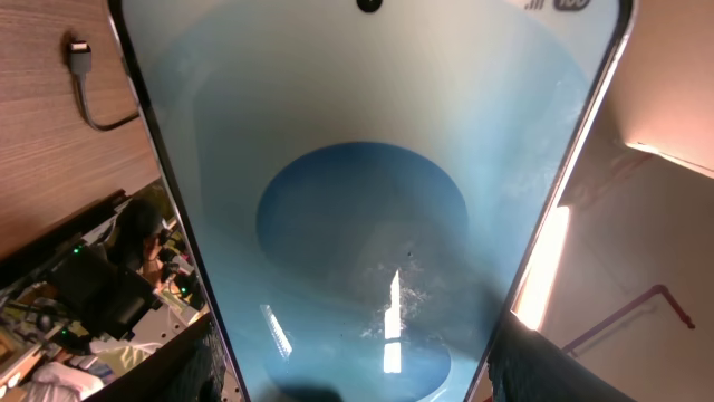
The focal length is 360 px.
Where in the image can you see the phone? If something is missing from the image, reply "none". (368, 223)
